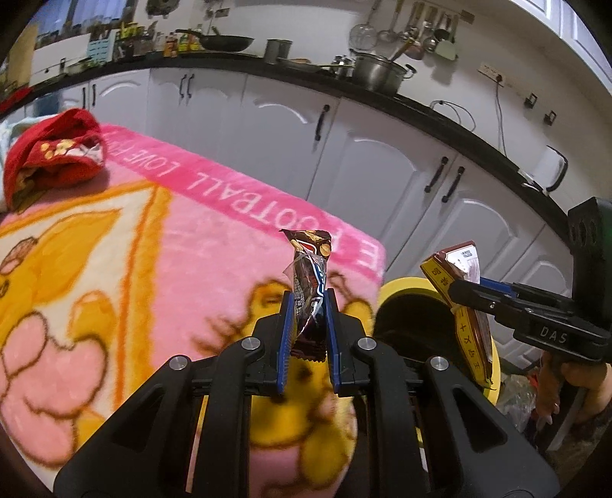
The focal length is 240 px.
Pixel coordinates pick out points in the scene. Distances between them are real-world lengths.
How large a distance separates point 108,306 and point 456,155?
30.82 inches

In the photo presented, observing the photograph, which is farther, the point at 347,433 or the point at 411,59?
the point at 411,59

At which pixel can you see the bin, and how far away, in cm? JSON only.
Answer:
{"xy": [406, 285], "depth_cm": 34.2}

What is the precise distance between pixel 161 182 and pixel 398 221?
68.8cm

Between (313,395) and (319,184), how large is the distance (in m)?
0.74

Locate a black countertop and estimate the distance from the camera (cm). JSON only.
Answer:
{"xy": [440, 122], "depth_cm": 51.0}

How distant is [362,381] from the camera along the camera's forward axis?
6.4 cm

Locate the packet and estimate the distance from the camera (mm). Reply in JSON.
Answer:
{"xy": [464, 311], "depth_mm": 150}

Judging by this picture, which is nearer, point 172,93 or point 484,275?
point 484,275

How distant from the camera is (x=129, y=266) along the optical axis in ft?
0.60

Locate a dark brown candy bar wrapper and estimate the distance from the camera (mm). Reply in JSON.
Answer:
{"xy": [308, 291], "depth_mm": 114}

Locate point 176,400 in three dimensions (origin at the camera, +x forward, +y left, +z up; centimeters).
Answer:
(4.8, 3.7, -4.4)

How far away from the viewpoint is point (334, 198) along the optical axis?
81.8cm

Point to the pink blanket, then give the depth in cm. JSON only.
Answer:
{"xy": [199, 238], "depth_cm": 23.8}

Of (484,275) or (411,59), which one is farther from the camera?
(411,59)

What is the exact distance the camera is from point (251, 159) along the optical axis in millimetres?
909

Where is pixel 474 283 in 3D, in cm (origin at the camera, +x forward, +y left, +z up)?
(14.1, -12.6, -3.0)

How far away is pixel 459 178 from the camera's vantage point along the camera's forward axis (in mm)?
557

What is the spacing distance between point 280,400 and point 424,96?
4.172ft

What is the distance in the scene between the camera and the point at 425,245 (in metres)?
0.73

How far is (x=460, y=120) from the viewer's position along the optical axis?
0.79 metres

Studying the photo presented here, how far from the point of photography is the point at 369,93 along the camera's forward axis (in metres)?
0.56
